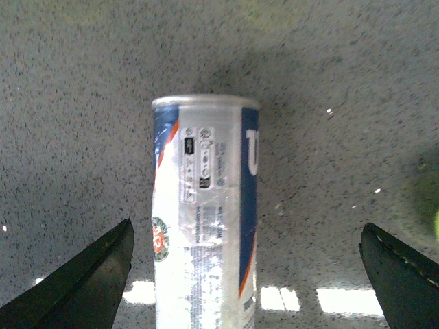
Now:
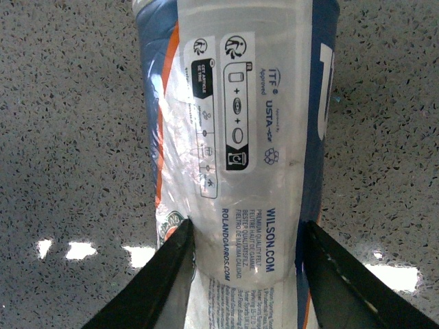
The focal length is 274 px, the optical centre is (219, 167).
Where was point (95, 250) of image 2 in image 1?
hidden
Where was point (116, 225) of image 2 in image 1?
hidden
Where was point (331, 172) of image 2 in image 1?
[265, 191]
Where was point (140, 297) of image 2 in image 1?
on the gripper
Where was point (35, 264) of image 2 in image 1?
hidden
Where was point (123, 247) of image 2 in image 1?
hidden
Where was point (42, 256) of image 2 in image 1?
hidden
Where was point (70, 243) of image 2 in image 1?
hidden
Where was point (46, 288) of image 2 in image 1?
hidden
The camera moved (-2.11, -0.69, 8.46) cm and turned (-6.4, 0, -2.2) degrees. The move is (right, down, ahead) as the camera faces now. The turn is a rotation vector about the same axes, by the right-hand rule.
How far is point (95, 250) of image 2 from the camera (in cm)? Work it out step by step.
Match in image 1: hidden, so can't triangulate
Depth ≈ 17.8 cm
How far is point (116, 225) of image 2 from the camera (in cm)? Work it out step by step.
Match in image 1: hidden, so can't triangulate
Depth ≈ 17.1 cm
